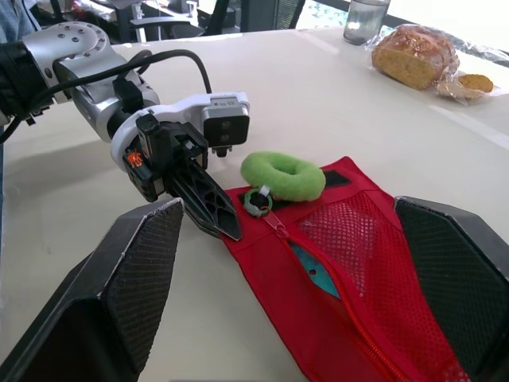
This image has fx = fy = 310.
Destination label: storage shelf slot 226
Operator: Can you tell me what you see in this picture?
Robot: Another robot arm's black gripper is at the edge of a red mesh zippered pouch with a green plush ring on it, on a pale table with wrapped bread and a glass behind.
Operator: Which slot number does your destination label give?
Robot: The label gives slot 226.
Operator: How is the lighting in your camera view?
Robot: Bright, with overexposed areas at the top
Operator: For the object near (259, 200), is its width over 5.9 cm?
Robot: no
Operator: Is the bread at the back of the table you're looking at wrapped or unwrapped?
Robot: The bread is wrapped in clear plastic.
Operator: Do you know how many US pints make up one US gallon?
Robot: There are 8 US pints in one US gallon.
